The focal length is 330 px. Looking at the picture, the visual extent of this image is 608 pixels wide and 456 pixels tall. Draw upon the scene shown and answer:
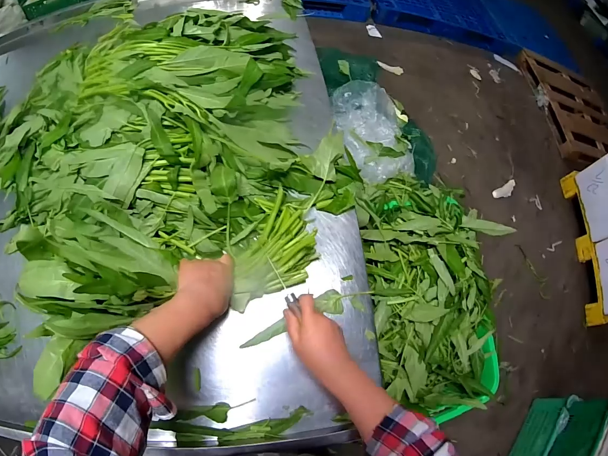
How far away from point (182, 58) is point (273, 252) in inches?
15.20

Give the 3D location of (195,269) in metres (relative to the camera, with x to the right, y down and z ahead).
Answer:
(-0.144, 0.056, 0.424)

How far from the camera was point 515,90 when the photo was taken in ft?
6.28

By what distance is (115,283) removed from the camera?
316mm

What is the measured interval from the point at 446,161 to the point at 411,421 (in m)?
1.52

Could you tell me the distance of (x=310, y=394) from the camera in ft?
1.54

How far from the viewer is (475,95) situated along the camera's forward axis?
1747 mm

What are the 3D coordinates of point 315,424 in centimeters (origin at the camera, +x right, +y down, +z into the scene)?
(2.3, 30.0, 44.8)

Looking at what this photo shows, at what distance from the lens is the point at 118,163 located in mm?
448

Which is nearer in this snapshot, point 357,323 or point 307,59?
point 357,323

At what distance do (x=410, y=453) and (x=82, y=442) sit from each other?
32.6cm

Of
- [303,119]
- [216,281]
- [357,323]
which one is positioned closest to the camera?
[216,281]

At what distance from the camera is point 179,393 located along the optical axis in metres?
0.43

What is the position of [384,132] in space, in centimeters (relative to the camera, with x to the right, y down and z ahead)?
(25.4, -29.9, 99.4)

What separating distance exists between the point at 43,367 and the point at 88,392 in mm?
93

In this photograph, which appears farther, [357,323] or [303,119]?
[303,119]

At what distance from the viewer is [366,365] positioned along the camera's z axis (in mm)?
499

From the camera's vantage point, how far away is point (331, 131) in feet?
1.98

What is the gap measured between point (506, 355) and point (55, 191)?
1.80 meters

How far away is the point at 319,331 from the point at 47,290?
1.148ft

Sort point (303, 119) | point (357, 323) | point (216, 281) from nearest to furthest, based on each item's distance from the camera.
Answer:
point (216, 281)
point (357, 323)
point (303, 119)

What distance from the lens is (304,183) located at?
1.829ft
